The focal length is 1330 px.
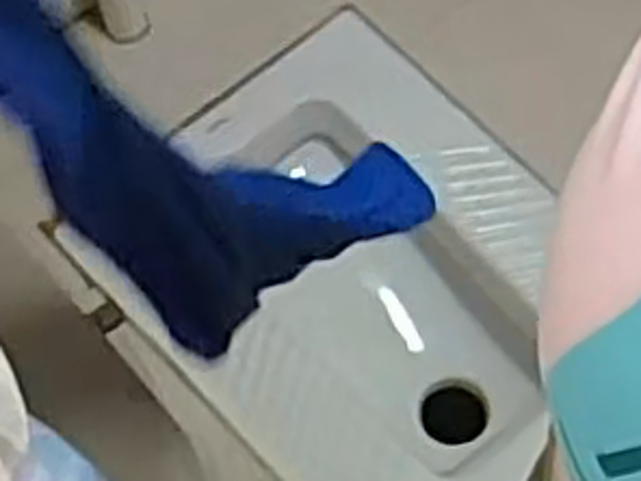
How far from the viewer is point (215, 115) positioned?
159.5cm

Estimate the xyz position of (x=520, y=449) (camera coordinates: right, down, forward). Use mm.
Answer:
(213, 222, 1402)

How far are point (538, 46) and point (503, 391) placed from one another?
1.437 feet

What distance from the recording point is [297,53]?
1.631 m

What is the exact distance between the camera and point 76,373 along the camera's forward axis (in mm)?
748

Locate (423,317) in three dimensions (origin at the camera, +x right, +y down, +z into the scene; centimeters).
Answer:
(12.0, 8.9, 154.2)

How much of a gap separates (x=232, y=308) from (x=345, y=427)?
69.4 centimetres

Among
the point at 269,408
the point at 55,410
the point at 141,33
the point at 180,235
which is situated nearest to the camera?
the point at 180,235

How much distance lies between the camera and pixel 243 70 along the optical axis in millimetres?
1633

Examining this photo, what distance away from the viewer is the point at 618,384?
271 mm

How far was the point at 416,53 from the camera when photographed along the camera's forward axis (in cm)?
165.6

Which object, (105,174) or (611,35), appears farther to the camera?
(611,35)

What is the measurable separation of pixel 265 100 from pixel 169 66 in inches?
4.81

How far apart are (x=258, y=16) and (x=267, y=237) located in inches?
37.57

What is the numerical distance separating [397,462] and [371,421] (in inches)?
2.14

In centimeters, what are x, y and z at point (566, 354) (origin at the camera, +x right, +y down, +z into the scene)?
(5.3, 2.5, 28.5)

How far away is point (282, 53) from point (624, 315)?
1.393m

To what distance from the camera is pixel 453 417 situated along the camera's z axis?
1549mm

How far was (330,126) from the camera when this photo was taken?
5.312 feet

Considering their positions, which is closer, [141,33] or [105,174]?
[105,174]

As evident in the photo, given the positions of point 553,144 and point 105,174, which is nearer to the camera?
point 105,174

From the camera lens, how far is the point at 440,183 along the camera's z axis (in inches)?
60.18

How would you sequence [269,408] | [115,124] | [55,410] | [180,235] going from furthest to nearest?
1. [269,408]
2. [55,410]
3. [180,235]
4. [115,124]
